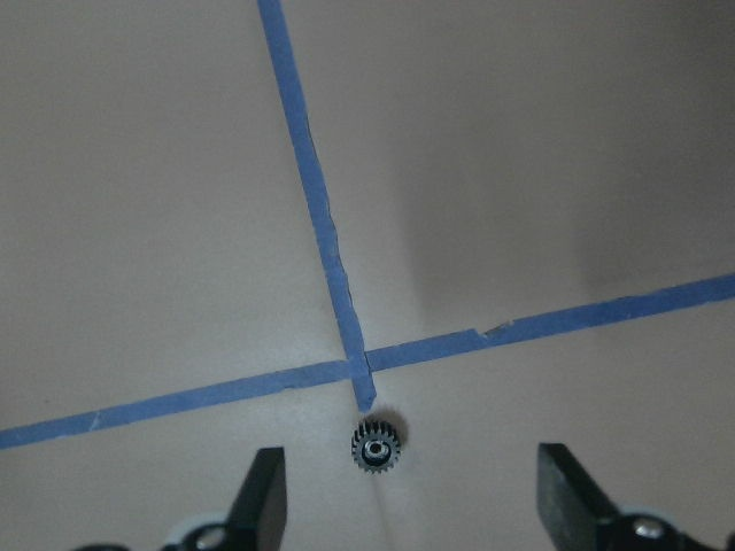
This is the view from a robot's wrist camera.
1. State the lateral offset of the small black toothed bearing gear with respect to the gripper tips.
Left 0.9 cm
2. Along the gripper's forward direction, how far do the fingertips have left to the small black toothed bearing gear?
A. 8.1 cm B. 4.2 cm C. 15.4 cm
A
